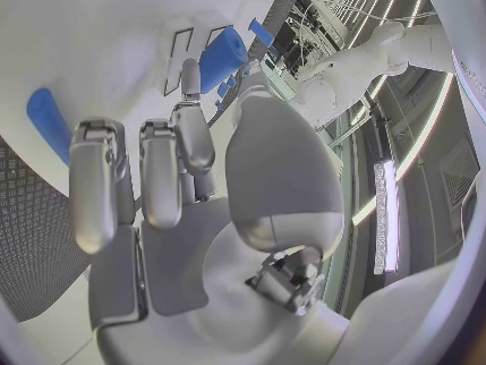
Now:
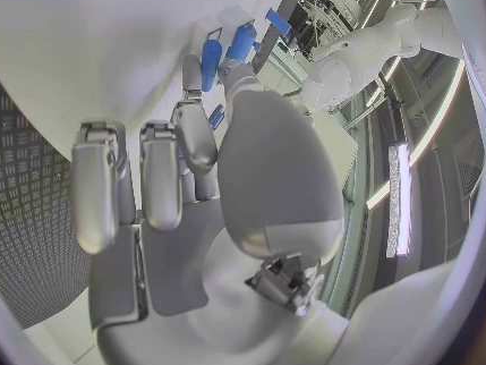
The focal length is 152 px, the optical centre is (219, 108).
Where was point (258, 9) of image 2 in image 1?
[240, 17]
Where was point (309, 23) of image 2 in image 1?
[297, 42]
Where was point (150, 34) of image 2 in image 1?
[112, 25]
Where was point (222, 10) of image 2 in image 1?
[198, 12]
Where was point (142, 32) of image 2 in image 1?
[103, 21]
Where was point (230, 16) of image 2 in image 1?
[205, 18]
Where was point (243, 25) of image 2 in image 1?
[218, 29]
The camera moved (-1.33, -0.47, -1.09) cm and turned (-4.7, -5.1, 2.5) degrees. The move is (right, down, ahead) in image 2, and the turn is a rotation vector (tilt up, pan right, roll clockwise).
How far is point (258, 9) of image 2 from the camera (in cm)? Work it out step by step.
Same point in image 1: (240, 17)
Lens distortion: too large to triangulate
Estimated depth: about 20.0 cm
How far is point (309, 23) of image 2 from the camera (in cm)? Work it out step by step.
Same point in image 1: (297, 42)
Lens distortion: too large to triangulate
Estimated depth: about 144.8 cm
